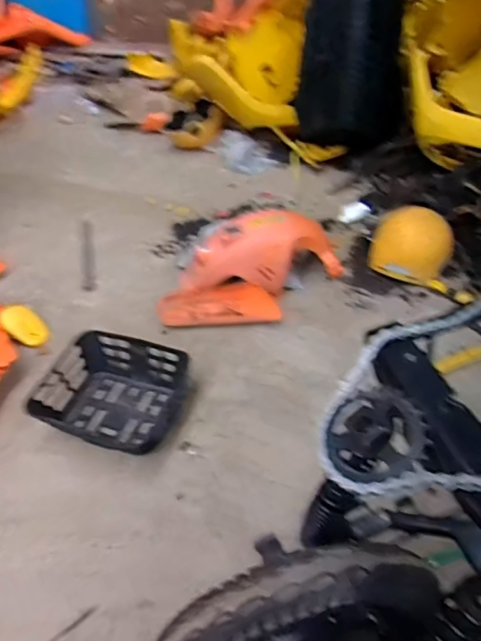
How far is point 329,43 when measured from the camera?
1.560 meters

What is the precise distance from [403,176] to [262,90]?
69.1 cm

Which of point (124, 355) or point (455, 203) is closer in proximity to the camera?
point (124, 355)

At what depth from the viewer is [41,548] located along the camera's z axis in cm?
98.1

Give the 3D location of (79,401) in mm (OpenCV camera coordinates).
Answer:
(-384, 191, 1192)

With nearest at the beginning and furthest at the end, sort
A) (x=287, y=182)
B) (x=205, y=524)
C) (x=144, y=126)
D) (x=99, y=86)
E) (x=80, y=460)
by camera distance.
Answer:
(x=205, y=524) < (x=80, y=460) < (x=287, y=182) < (x=144, y=126) < (x=99, y=86)

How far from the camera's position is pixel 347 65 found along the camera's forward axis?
5.031 feet

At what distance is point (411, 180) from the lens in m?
1.548

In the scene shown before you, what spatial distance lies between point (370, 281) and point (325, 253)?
0.500ft

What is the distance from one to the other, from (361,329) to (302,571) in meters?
0.832

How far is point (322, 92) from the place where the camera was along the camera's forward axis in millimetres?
1654

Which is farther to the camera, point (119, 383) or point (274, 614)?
point (119, 383)

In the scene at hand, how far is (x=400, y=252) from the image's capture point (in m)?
1.347

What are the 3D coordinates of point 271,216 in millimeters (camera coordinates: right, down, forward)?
(80, -270, 1284)

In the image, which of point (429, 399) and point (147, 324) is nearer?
point (429, 399)

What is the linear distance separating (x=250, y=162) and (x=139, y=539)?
1.331 metres

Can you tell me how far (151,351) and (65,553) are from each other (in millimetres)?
458

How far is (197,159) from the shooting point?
6.375 ft

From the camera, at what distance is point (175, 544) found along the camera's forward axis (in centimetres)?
95.9

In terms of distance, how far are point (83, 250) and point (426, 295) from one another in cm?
107.4

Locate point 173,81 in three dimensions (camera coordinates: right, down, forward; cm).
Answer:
(-29.8, -106.7, 217.9)

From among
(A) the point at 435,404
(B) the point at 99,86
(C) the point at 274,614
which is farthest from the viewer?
(B) the point at 99,86

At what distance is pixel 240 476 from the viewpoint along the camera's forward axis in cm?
106.6
